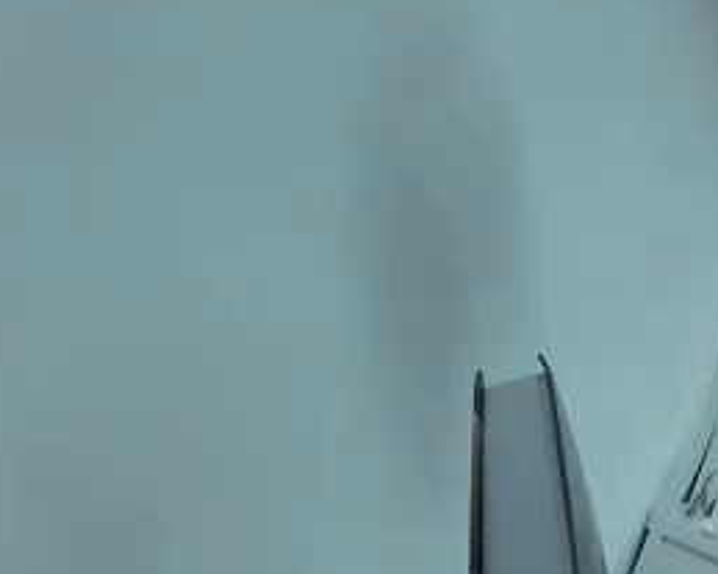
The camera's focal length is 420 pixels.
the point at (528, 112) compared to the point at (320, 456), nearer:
The point at (320, 456).
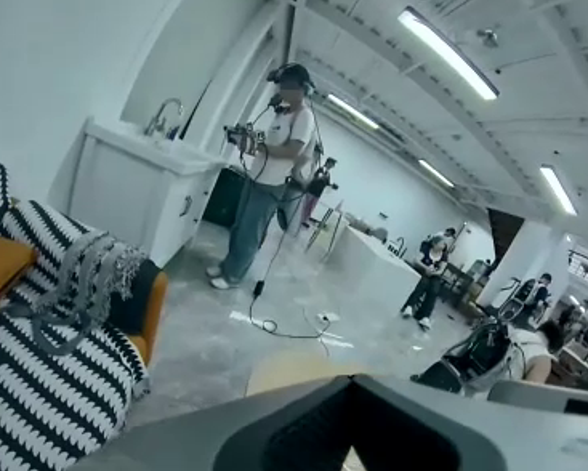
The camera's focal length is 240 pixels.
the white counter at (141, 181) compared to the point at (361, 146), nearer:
The white counter at (141, 181).
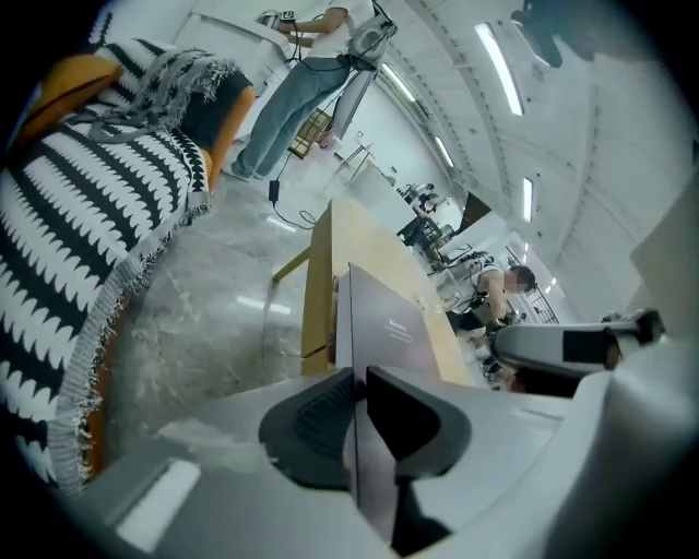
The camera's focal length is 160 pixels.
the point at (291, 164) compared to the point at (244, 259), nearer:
The point at (244, 259).
